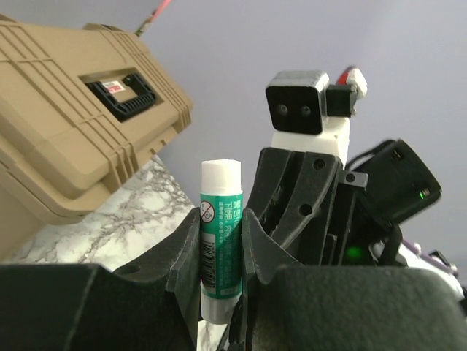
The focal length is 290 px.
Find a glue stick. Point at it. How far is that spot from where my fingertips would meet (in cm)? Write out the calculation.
Where the fingertips would meet: at (223, 215), depth ≈ 14.9 cm
Glue stick: at (221, 206), depth ≈ 12.3 cm
Forward = object depth - fingertip depth = 12.3 - 14.9 = -2.6 cm
Right of the fingertips ≈ 0.0 cm
Down from the fingertips ≈ -0.7 cm
Total distance = sqrt(forward^2 + right^2 + down^2) = sqrt((-2.6)^2 + 0.0^2 + (-0.7)^2) = 2.7 cm
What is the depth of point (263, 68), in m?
0.718
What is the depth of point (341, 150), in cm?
21.2
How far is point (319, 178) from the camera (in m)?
0.178
